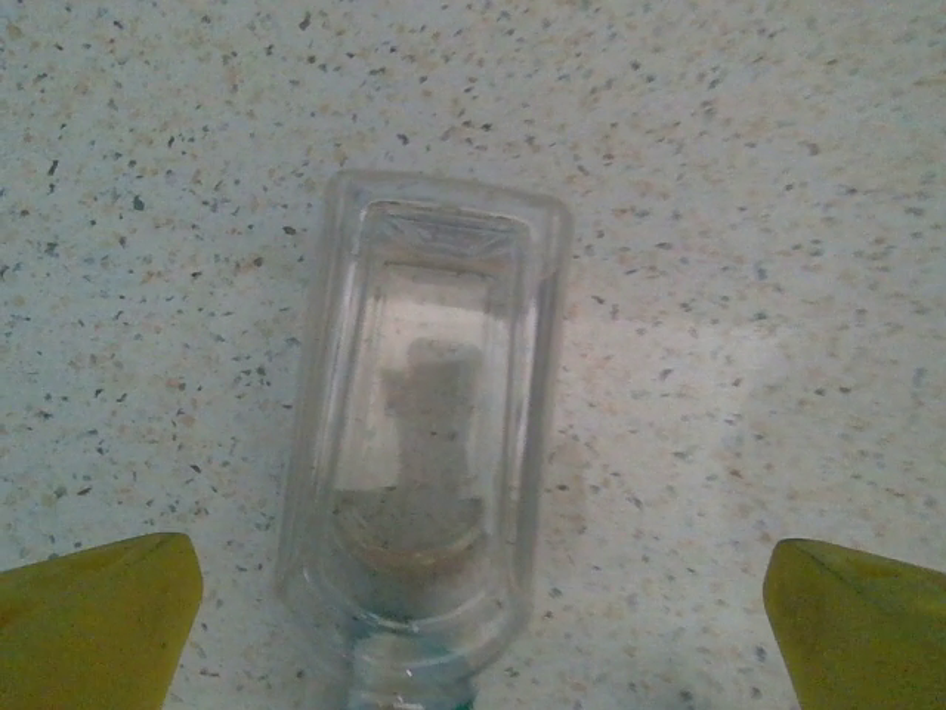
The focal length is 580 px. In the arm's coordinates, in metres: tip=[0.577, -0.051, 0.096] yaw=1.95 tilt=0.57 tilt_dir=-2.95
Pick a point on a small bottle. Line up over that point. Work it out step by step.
Small bottle: at (435, 314)
Where the gripper would land: (450, 493)
Gap right in the picture ≈ -0.005 m
Gap up in the picture ≈ 0.053 m
Picture right, in the arm's axes = (cos(yaw), sin(yaw)) = (cos(1.95), sin(1.95)) = (-0.370, 0.929)
Picture up, in the arm's axes = (-sin(yaw), cos(yaw)) = (-0.929, -0.370)
Move = gap right * picture right + gap up * picture up = -0.005 * (-0.370, 0.929) + 0.053 * (-0.929, -0.370) = (-0.047, -0.024) m
Target = tip + move = (0.577, -0.051) + (-0.047, -0.024) = (0.530, -0.075) m
Distance to move = sqrt((-0.047)^2 + (-0.024)^2) = 0.053 m
Lined up already (within 0.02 m)? 0.053 >= 0.02, so no
